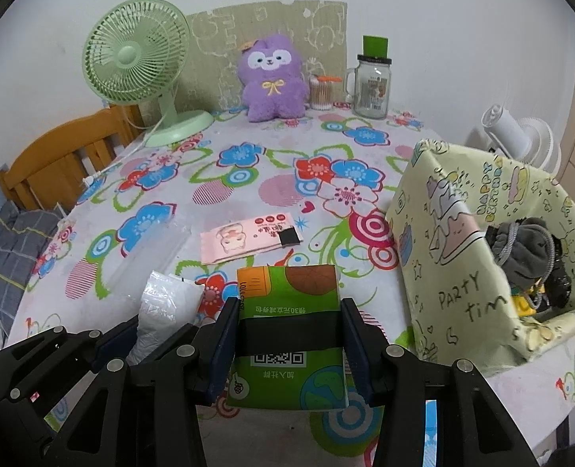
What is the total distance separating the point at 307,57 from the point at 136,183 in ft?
1.552

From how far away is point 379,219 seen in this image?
239 mm

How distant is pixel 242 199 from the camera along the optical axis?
10.83 inches

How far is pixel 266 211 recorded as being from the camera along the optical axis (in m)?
0.256

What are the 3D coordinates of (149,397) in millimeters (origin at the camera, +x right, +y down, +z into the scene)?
(-48, 55, 60)

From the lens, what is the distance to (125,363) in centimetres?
6.2

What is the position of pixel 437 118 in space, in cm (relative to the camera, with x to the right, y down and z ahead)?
(44.6, -35.0, 57.0)

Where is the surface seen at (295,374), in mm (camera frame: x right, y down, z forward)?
(3, 58, 88)

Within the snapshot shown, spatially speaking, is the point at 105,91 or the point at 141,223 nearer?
the point at 141,223

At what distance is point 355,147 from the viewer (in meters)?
0.356

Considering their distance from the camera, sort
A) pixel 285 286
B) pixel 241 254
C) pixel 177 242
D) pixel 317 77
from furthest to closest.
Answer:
pixel 317 77
pixel 177 242
pixel 241 254
pixel 285 286

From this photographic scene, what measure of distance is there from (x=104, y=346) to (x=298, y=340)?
9.7 cm

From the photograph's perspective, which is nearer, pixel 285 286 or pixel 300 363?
pixel 300 363

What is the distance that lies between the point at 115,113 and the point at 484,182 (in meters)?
0.761

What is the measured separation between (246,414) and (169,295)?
0.090 m

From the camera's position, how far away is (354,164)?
31.7cm

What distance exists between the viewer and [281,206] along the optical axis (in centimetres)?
26.2

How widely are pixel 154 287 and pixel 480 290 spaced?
165 mm

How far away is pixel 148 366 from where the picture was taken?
68mm

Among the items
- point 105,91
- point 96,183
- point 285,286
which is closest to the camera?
point 285,286

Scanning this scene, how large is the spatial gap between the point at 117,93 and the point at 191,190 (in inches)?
10.76

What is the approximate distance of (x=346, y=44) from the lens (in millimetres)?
448

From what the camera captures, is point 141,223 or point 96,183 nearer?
point 141,223
